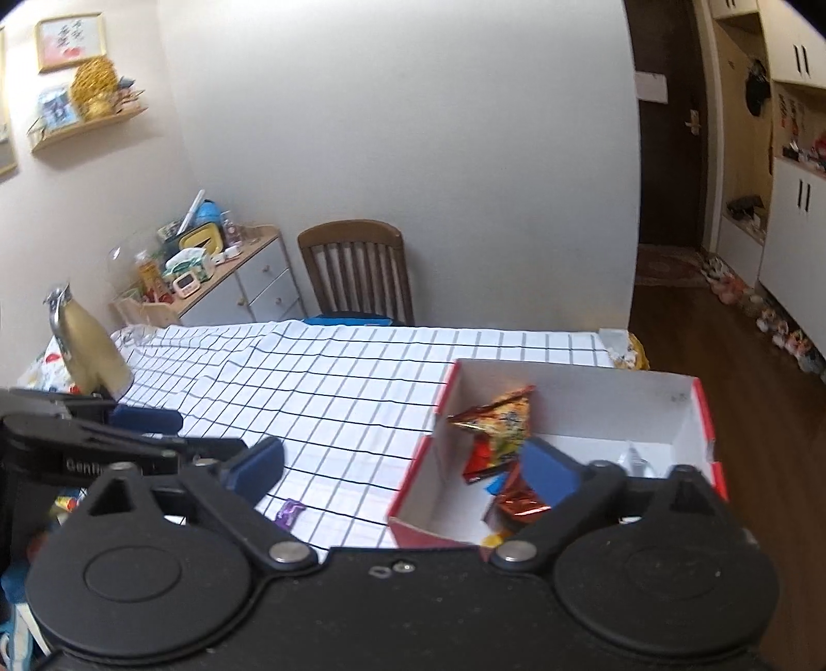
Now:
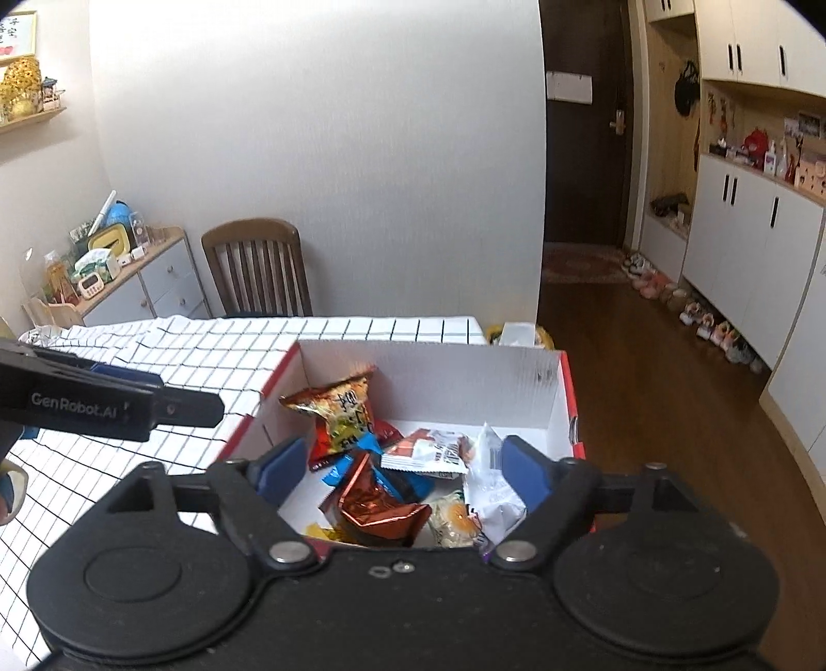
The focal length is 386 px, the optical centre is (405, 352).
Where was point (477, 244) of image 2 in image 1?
[574, 250]
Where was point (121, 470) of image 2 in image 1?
hidden
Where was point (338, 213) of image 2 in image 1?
[439, 217]
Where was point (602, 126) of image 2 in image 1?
[679, 126]
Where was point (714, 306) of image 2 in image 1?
[789, 314]
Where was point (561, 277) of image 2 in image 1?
[643, 280]
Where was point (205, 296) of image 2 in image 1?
[300, 294]
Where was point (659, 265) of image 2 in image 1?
[736, 269]
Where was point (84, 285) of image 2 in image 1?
[179, 284]
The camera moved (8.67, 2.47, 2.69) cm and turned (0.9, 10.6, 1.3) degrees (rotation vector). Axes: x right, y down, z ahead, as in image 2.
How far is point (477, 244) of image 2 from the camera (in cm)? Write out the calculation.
Same point in image 1: (574, 250)
Lens distortion: too large to triangulate
Depth by eye ~ 111.4 cm
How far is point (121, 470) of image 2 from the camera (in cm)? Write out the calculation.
Same point in image 1: hidden, so can't triangulate
Depth by eye ~ 35.1 cm
